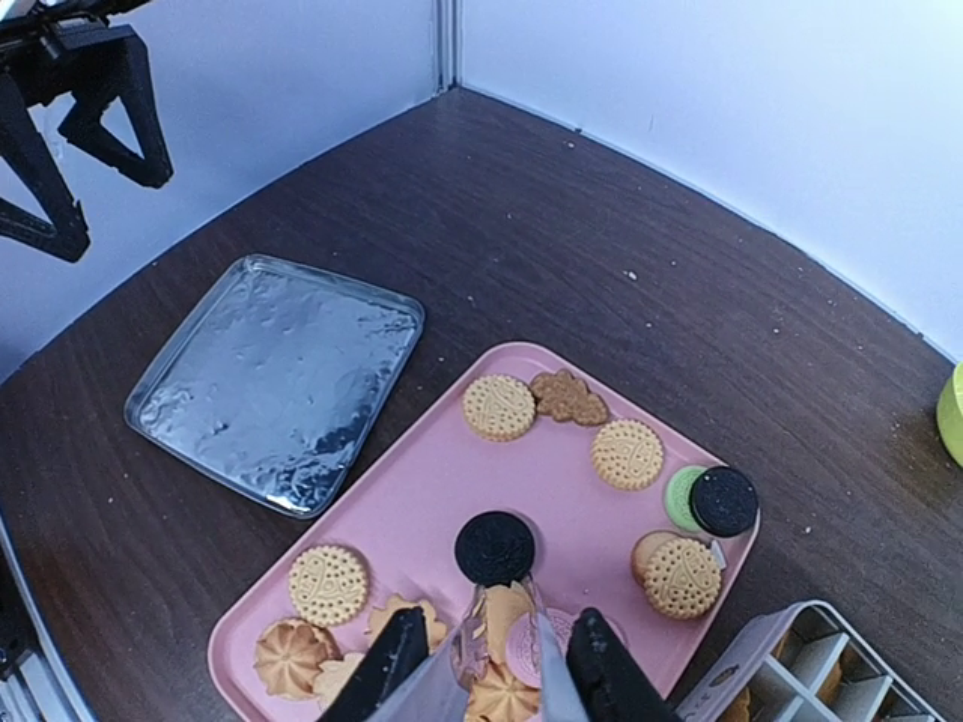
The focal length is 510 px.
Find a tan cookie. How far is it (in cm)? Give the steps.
Position in the image: (497, 402)
Edge pixels: (464, 408), (534, 408)
Apparent size = 534 − 464 = 70 px
Real size ≈ 4.6 cm
Distance from the camera = focal length × real size ÷ apparent size = 510 × 4.6 ÷ 70 = 33.5 cm
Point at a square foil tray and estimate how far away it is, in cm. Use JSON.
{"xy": [265, 391], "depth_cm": 34.2}
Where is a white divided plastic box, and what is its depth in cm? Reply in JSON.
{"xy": [784, 683], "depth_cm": 19.5}
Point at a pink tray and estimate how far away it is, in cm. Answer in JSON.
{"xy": [402, 515], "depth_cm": 29.5}
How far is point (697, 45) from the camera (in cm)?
42.8
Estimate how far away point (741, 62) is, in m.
0.41
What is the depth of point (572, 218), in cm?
46.8
